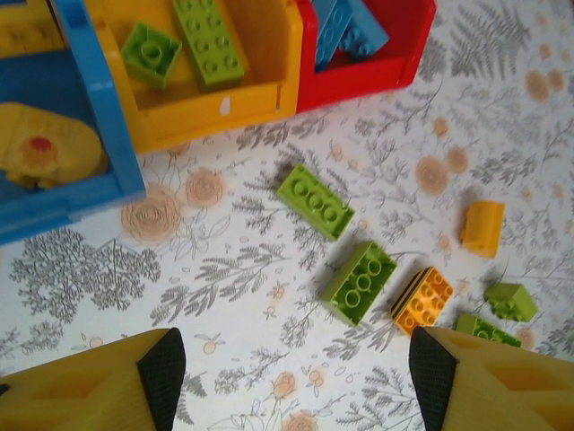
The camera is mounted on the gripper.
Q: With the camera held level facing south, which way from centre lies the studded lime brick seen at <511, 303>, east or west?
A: West.
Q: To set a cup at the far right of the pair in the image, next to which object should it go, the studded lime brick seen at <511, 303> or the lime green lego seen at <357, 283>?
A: The studded lime brick.
